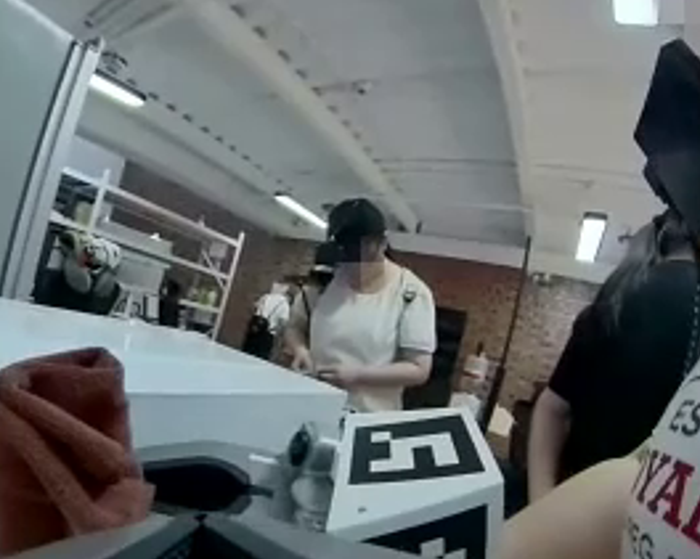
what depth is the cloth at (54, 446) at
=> Its depth is about 11.2 centimeters.
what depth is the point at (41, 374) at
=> Its depth is about 13.0 centimeters.
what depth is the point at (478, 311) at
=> Its depth is about 444.5 centimeters.
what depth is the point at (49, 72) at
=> Its depth is about 53.6 centimeters.
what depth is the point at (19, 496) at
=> Its depth is about 10.3 centimeters.
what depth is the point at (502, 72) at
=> Its depth is about 231.2 centimeters.
